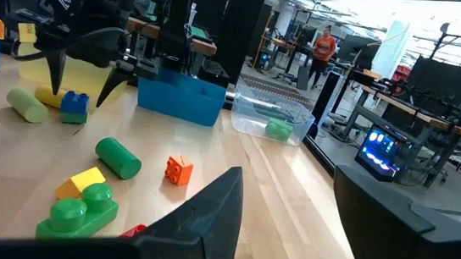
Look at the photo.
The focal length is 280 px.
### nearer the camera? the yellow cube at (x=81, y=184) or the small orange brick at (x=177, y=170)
The yellow cube

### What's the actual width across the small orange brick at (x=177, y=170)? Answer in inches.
1.4 in

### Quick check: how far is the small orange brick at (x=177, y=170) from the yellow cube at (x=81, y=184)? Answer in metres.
0.120 m

